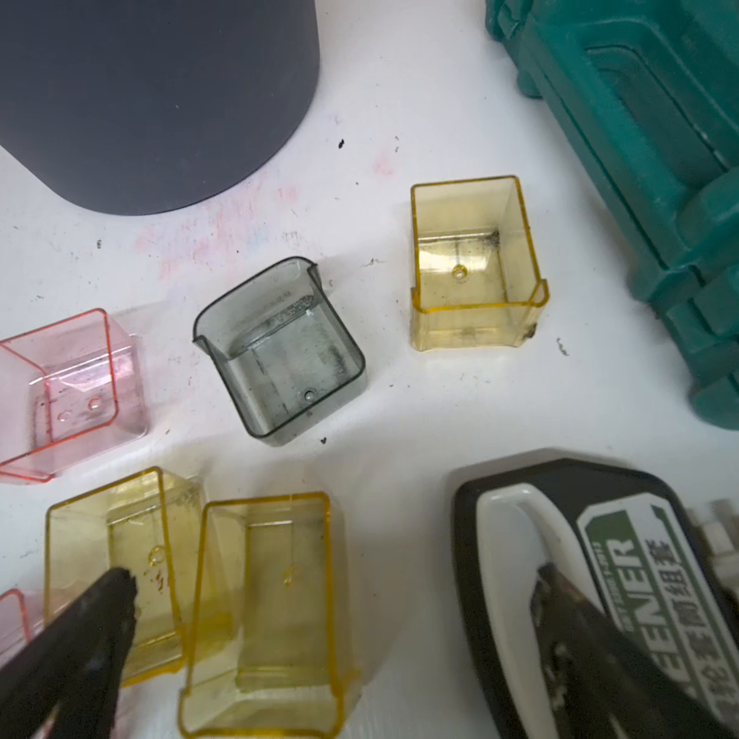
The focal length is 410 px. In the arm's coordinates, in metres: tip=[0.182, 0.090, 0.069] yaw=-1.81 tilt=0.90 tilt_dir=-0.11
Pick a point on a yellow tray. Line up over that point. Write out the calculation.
Yellow tray: at (270, 613)
Going straight down, the gripper lands at: (363, 587)
Gap right in the image ≈ -0.034 m
Gap up in the image ≈ -0.008 m
Image right, in the arm's axes = (cos(yaw), sin(yaw)) = (cos(-1.81), sin(-1.81)) = (-0.237, -0.972)
Image up, in the arm's axes = (-sin(yaw), cos(yaw)) = (0.972, -0.237)
Move = gap right · image right + gap up · image up = -0.034 · (-0.237, -0.972) + (-0.008) · (0.972, -0.237) = (0.000, 0.035) m
Goal = tip + move = (0.182, 0.090) + (0.000, 0.035) = (0.182, 0.125) m
Distance to move = √(0.000² + 0.035²) = 0.035 m
Already lined up (within 0.02 m)? 0.035 ≥ 0.02, so no
